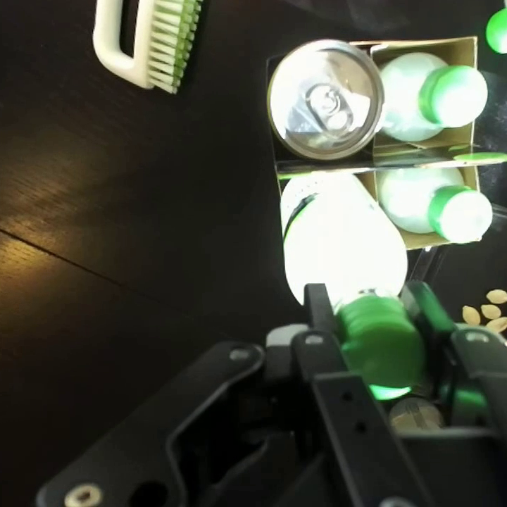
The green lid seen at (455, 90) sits 0.221 meters from the camera.
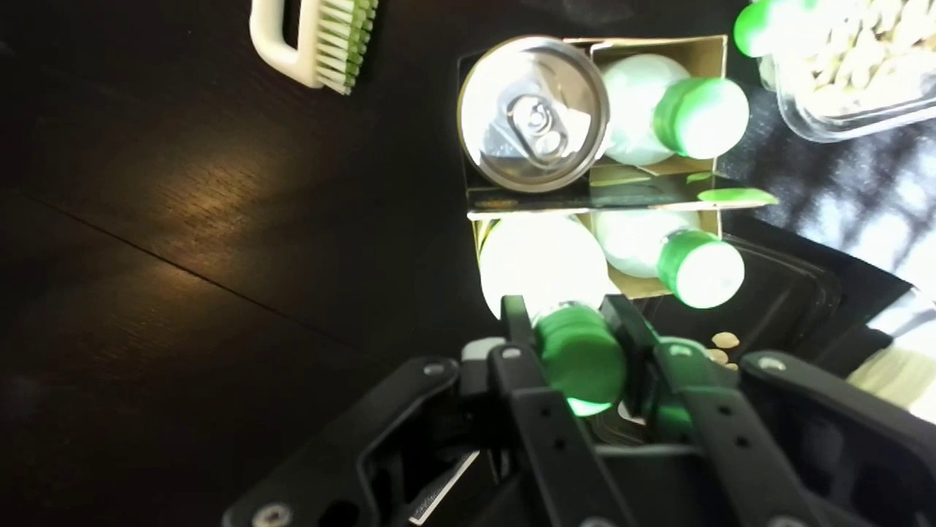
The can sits 0.191 meters from the camera.
